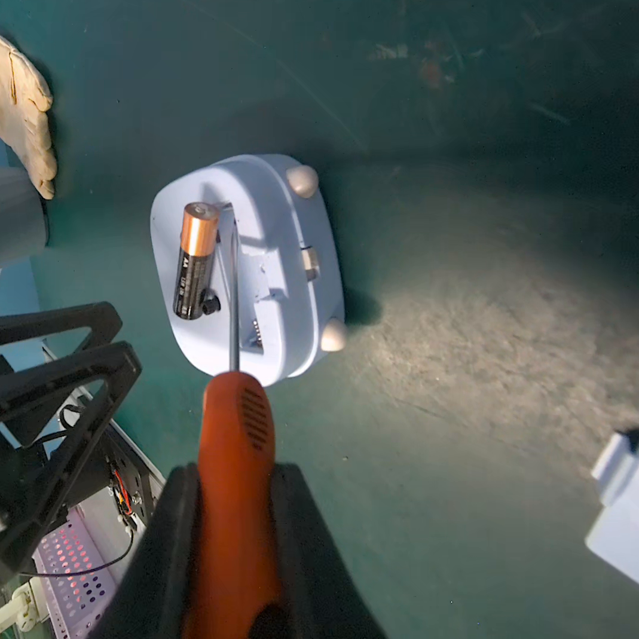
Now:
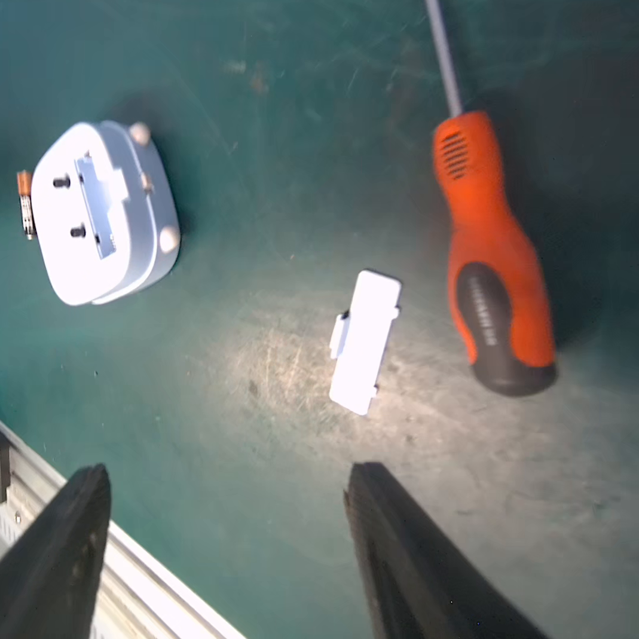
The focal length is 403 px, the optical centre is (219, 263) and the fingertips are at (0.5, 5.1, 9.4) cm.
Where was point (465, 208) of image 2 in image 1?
out of view
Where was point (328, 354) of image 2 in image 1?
[592, 492]
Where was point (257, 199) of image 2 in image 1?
[439, 244]
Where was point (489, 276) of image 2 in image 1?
out of view
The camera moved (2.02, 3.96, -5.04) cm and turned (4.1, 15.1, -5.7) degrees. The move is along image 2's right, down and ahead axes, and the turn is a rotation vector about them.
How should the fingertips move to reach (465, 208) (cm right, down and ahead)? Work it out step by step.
In image 1: out of view, so can't triangulate
Depth ≈ 13.2 cm
Right of the camera ≈ 8.1 cm
Down from the camera ≈ -1.6 cm
Offset = (right, down, depth) - fingertips = (8.1, -1.6, 13.2) - (0.5, 5.1, 9.4) = (7.6, -6.7, 3.8) cm
Would the fingertips close on that exact spot? no
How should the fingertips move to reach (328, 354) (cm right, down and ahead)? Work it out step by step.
In image 1: (592, 492)
Lens distortion: small
With the camera's turn undone = (592, 492) rotated by (-4.1, -15.1, 5.7) degrees = (420, 515)
Parallax in y = 515 - 354 = 161 px
Pixels from centre = 515 - 263 = 252 px
Depth = (focal length × move down - pixels from centre × move ahead) / parallax = (403 × 3.96 - 252 × (-5.04)) / 161 = (1595.88 - (-1270.08)) / 161 = 2865.96 / 161 = 17.8 cm
Right of the camera ≈ 4.8 cm
Down from the camera ≈ 3.8 cm
Offset = (right, down, depth) - fingertips = (4.8, 3.8, 17.8) - (0.5, 5.1, 9.4) = (4.3, -1.3, 8.4) cm
Would the fingertips close on that exact spot? no
